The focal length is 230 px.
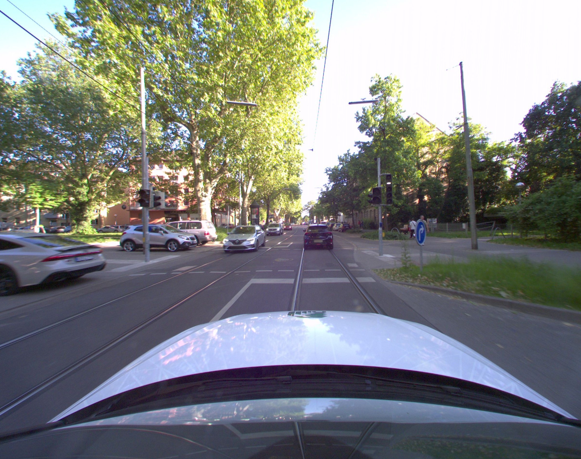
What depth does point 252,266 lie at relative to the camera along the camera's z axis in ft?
27.9

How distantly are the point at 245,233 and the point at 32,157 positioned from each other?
134 feet

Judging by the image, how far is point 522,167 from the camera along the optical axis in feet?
79.0

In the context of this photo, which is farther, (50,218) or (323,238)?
(50,218)

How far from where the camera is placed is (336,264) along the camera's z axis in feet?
27.2

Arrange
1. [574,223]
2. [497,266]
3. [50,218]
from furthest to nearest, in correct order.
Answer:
[50,218] → [574,223] → [497,266]

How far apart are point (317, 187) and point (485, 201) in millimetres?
27418

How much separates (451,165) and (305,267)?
31836 mm

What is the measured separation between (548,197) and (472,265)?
1221cm

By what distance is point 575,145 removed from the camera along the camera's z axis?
19394 millimetres

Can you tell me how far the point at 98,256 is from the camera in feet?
23.7

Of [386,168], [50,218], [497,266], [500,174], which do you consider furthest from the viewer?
[50,218]

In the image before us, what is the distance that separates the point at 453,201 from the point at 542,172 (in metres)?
13.4

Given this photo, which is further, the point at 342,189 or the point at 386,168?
the point at 342,189

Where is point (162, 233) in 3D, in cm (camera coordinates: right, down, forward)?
(-746, 22, 1427)

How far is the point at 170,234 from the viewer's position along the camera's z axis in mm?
14245

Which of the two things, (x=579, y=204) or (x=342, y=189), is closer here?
(x=579, y=204)

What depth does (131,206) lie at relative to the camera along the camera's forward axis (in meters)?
54.1

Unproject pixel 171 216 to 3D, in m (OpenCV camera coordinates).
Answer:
(-29.61, -3.21, 60.63)

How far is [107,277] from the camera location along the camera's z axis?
7643 mm

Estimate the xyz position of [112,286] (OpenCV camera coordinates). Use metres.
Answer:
(-4.60, 1.44, 6.45)

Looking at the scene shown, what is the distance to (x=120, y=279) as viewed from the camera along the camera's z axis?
23.8 feet

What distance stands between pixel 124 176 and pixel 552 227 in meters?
47.5
